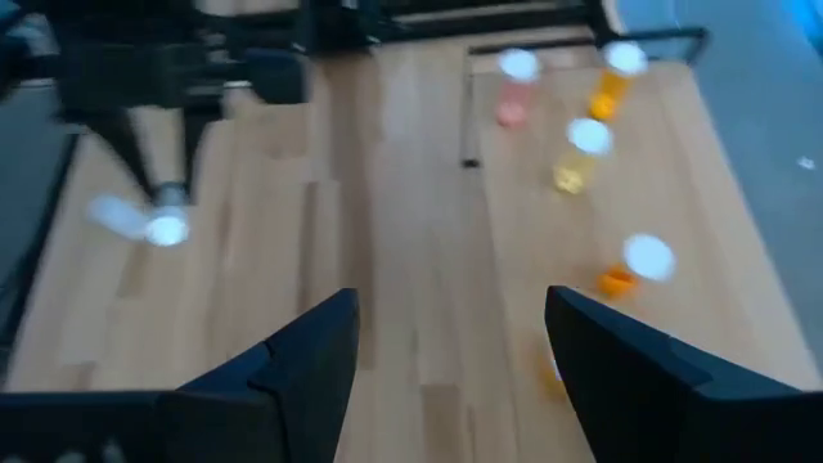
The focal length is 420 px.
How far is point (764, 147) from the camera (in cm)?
145.3
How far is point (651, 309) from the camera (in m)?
0.288
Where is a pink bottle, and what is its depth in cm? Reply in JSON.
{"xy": [518, 62], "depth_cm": 30.5}
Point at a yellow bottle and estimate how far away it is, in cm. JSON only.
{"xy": [589, 134], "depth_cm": 27.6}
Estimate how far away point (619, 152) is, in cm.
33.9
